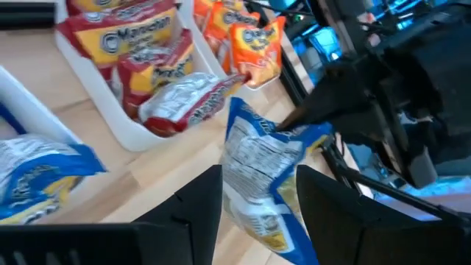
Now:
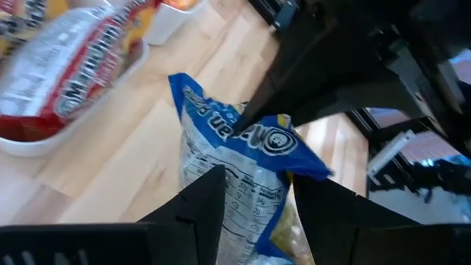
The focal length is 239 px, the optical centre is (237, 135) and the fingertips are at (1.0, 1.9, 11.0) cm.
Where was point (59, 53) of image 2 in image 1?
[196, 93]
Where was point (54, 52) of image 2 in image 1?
[192, 92]
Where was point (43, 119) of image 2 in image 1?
[176, 125]
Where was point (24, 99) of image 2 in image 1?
[174, 111]
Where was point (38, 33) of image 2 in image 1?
[179, 80]
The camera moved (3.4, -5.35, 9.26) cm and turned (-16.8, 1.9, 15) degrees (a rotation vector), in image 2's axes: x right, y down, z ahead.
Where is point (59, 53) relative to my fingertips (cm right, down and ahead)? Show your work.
Same point in image 1: (196, 93)
Lens distortion: small
Without the rotation = (196, 93) rotated by (16.8, -1.9, -15) degrees = (163, 30)
Parallax in x = 163 - 59 = 104 px
Pixels from centre = 163 - 237 = -74 px
Depth = (focal length * move right - pixels from centre * move ahead) / parallax = (239 * 3.4 - (-74) * 9.26) / 104 = (812.6 - (-685.24)) / 104 = 1497.84 / 104 = 14.4 cm
Right of the camera ≈ -10.9 cm
Down from the camera ≈ -5.0 cm
Offset = (right, down, depth) - fingertips = (-10.9, -5.0, 14.4) - (1.0, 1.9, 11.0) = (-11.9, -6.9, 3.4) cm
Is that point where the fingertips would close? no
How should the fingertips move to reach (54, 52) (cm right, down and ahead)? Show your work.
Same point in image 1: (192, 92)
Lens distortion: small
Without the rotation = (192, 92) rotated by (16.8, -1.9, -15) degrees = (159, 30)
Parallax in x = 159 - 54 = 105 px
Pixels from centre = 159 - 237 = -78 px
Depth = (focal length * move right - pixels from centre * move ahead) / parallax = (239 * 3.4 - (-78) * 9.26) / 105 = (812.6 - (-722.28)) / 105 = 1534.88 / 105 = 14.6 cm
Right of the camera ≈ -11.4 cm
Down from the camera ≈ -5.2 cm
Offset = (right, down, depth) - fingertips = (-11.4, -5.2, 14.6) - (1.0, 1.9, 11.0) = (-12.4, -7.1, 3.6) cm
Is that point where the fingertips would close? no
